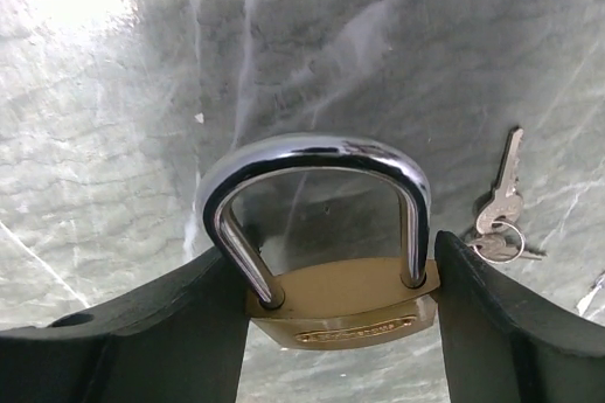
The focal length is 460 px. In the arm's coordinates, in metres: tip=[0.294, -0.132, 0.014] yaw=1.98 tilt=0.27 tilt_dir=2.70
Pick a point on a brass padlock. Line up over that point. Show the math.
Brass padlock: pixel (346, 306)
Going straight down, the gripper lands at: (349, 238)
Gap right in the picture ≈ -0.005 m
Gap up in the picture ≈ 0.002 m
Picture right, in the arm's axes = (cos(yaw), sin(yaw)) = (cos(1.98), sin(1.98)) = (-0.398, 0.917)
Picture up, in the arm's axes = (-sin(yaw), cos(yaw)) = (-0.917, -0.398)
Move = gap right · picture right + gap up · picture up = -0.005 · (-0.398, 0.917) + 0.002 · (-0.917, -0.398) = (0.000, -0.005) m
Goal = tip + move = (0.294, -0.132) + (0.000, -0.005) = (0.294, -0.137) m
Length of the move = √(0.000² + (-0.005)²) = 0.005 m
Lined up already (within 0.02 m)? 0.005 < 0.02, so yes
